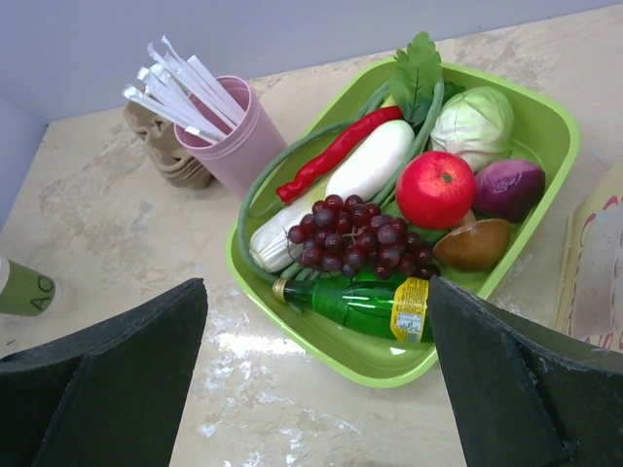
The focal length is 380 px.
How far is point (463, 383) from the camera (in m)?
0.111
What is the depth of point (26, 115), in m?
0.833
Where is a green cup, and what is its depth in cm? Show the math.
Pixel: (29, 292)
Endpoints: (29, 269), (29, 315)
Apparent span = 315 - 269 = 46 px
Real span ≈ 7.2 cm
Distance from the camera = focal length × real span / apparent span = 380 × 7.2 / 46 = 59.5 cm
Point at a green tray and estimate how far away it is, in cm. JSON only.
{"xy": [546, 136], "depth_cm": 40.9}
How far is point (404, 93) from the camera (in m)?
0.451
